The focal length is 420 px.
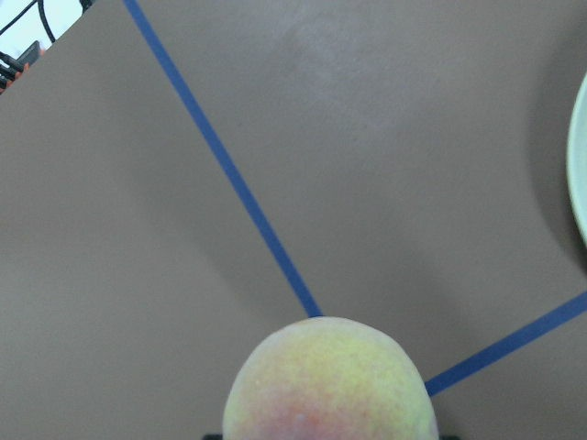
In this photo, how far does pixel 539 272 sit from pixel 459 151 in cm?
9.2

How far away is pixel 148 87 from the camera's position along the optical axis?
0.345 metres

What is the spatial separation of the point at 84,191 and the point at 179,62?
13.4 centimetres

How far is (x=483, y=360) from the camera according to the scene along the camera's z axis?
274 mm

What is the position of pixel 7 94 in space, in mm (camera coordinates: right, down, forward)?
(-260, -112, 383)

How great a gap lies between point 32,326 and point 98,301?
73 millimetres

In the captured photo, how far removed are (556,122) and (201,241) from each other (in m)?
0.257

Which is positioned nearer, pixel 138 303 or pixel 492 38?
pixel 492 38

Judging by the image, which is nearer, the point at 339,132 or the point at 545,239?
the point at 545,239

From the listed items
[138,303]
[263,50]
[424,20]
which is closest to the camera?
[424,20]

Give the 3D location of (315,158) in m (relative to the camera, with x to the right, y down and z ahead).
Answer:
(0.016, -0.044, 0.307)

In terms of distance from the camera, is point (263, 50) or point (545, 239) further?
point (263, 50)

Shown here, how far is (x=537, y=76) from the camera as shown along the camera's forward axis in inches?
10.59

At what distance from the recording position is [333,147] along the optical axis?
304mm

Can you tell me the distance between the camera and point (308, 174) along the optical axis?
0.308 m

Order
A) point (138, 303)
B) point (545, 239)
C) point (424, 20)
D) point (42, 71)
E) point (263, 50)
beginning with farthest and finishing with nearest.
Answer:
point (42, 71) → point (138, 303) → point (263, 50) → point (424, 20) → point (545, 239)

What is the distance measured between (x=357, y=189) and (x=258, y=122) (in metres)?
0.091

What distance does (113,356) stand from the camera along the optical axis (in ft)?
1.137

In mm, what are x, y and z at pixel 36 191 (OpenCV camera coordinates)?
(-227, -24, 372)

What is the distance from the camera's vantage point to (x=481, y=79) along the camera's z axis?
0.279m

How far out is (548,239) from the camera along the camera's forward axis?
0.861 ft

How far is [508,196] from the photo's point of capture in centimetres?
27.1

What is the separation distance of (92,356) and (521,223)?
342 mm
